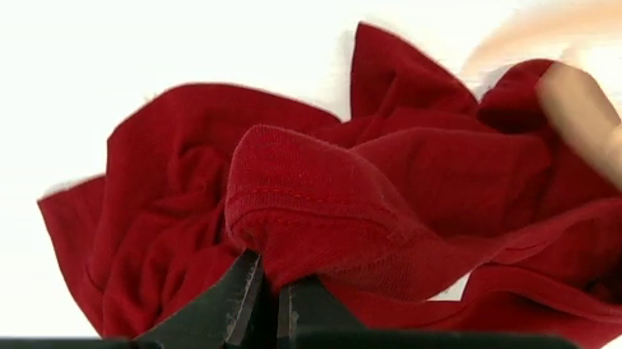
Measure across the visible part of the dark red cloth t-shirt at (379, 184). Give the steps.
Actual span ≈ 29.3 cm
Edges: (103, 175), (619, 193)
Span in the image = √((619 − 103)² + (193 − 175)²) = 516 px
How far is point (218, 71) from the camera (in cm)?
30.5
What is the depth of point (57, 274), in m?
0.32
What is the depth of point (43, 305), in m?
0.33
